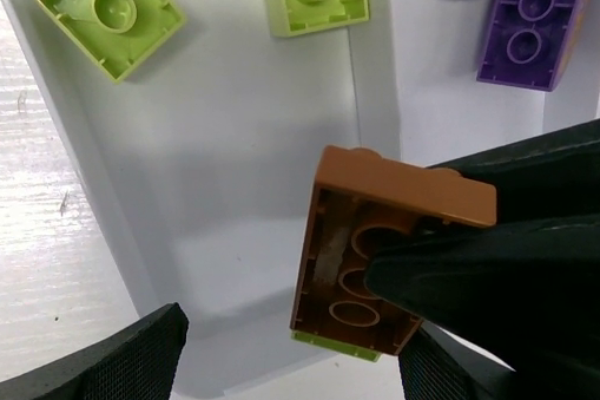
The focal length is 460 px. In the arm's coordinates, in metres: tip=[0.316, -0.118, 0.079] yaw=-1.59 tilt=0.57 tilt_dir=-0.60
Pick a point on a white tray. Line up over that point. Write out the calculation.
White tray: at (196, 153)
Where the gripper would land: (244, 238)
Gap right in the picture ≈ -0.018 m
Gap up in the picture ≈ 0.039 m
Picture right, in the arm's axes = (cos(yaw), sin(yaw)) = (cos(-1.59), sin(-1.59)) = (-0.019, -1.000)
Picture up, in the arm's axes = (-sin(yaw), cos(yaw)) = (1.000, -0.019)
Move = gap right * picture right + gap up * picture up = -0.018 * (-0.019, -1.000) + 0.039 * (1.000, -0.019) = (0.039, 0.017) m
New position = tip + move = (0.316, -0.118) + (0.039, 0.017) = (0.355, -0.101) m
Distance to move = sqrt(0.039^2 + 0.017^2) = 0.043 m
Lined up already (within 0.02 m)? 0.043 >= 0.02, so no
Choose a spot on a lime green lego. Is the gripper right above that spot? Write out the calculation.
Lime green lego: at (309, 1)
Where the gripper would land: (244, 238)
Gap right in the picture ≈ 0.023 m
Gap up in the picture ≈ 0.093 m
Picture right, in the arm's axes = (cos(yaw), sin(yaw)) = (cos(-1.59), sin(-1.59)) = (-0.019, -1.000)
Picture up, in the arm's axes = (-sin(yaw), cos(yaw)) = (1.000, -0.019)
Move = gap right * picture right + gap up * picture up = 0.023 * (-0.019, -1.000) + 0.093 * (1.000, -0.019) = (0.093, -0.025) m
New position = tip + move = (0.316, -0.118) + (0.093, -0.025) = (0.409, -0.143) m
Distance to move = sqrt(0.093^2 + (-0.025)^2) = 0.096 m
Lined up (within 0.02 m)? 0.096 >= 0.02, so no
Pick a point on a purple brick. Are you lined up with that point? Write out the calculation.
Purple brick: at (539, 6)
Where the gripper would land: (244, 238)
Gap right in the picture ≈ 0.118 m
Gap up in the picture ≈ 0.095 m
Picture right, in the arm's axes = (cos(yaw), sin(yaw)) = (cos(-1.59), sin(-1.59)) = (-0.019, -1.000)
Picture up, in the arm's axes = (-sin(yaw), cos(yaw)) = (1.000, -0.019)
Move = gap right * picture right + gap up * picture up = 0.118 * (-0.019, -1.000) + 0.095 * (1.000, -0.019) = (0.093, -0.120) m
New position = tip + move = (0.316, -0.118) + (0.093, -0.120) = (0.409, -0.238) m
Distance to move = sqrt(0.093^2 + (-0.120)^2) = 0.152 m
Lined up (within 0.02 m)? 0.152 >= 0.02, so no
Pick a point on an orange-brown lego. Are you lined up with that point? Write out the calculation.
Orange-brown lego: at (371, 201)
Where the gripper would land: (244, 238)
Gap right in the picture ≈ 0.000 m
Gap up in the picture ≈ 0.053 m
Picture right, in the arm's axes = (cos(yaw), sin(yaw)) = (cos(-1.59), sin(-1.59)) = (-0.019, -1.000)
Picture up, in the arm's axes = (-sin(yaw), cos(yaw)) = (1.000, -0.019)
Move = gap right * picture right + gap up * picture up = 0.000 * (-0.019, -1.000) + 0.053 * (1.000, -0.019) = (0.053, -0.001) m
New position = tip + move = (0.316, -0.118) + (0.053, -0.001) = (0.369, -0.119) m
Distance to move = sqrt(0.053^2 + (-0.001)^2) = 0.053 m
Lined up (within 0.02 m)? 0.053 >= 0.02, so no
